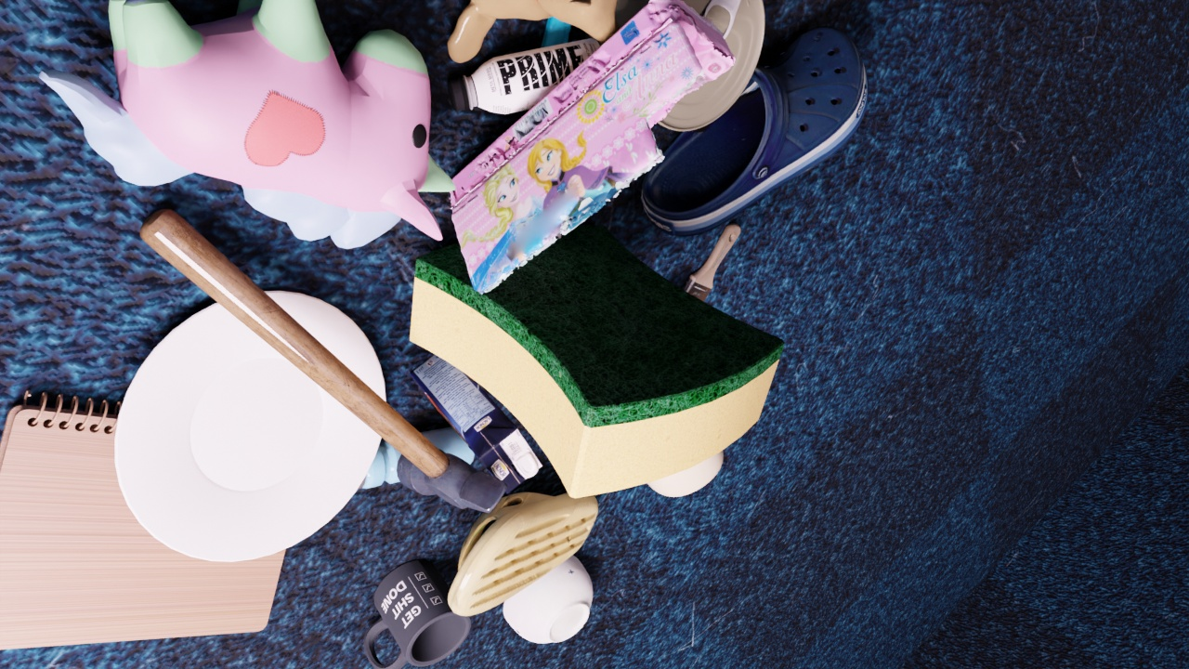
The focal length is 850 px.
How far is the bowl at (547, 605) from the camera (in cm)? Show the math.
Edge pixels: (512, 629), (590, 577)
True size ≈ 11.3 cm
Apparent size = √((590 − 512)² + (629 − 577)²) = 94 px
Distance from the camera = focal length × true size ÷ apparent size = 850 × 11.3 ÷ 94 = 102.2 cm
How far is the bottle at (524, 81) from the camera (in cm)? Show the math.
Edge pixels: (450, 82), (596, 48)
True size ≈ 11.1 cm
Apparent size = √((596 − 450)² + (82 − 48)²) = 150 px
Distance from the camera = focal length × true size ÷ apparent size = 850 × 11.1 ÷ 150 = 62.9 cm
